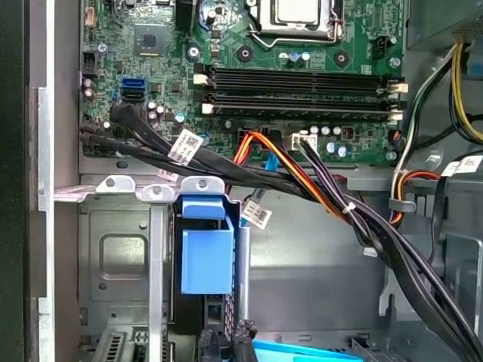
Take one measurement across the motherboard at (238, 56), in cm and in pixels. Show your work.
Real size ≈ 24.4 cm
Opposite edges: (82, 56), (401, 56)
Size in the image = 401 - 82 = 319 px
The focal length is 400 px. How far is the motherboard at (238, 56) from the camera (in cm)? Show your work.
Distance = focal length * real size / size in the image = 400 * 24.4 / 319 = 30.6 cm
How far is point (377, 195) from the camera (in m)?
0.322
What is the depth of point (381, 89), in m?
0.298
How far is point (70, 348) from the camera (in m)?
0.262
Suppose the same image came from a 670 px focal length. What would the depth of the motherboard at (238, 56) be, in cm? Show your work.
Distance = focal length * real size / size in the image = 670 * 24.4 / 319 = 51.2 cm
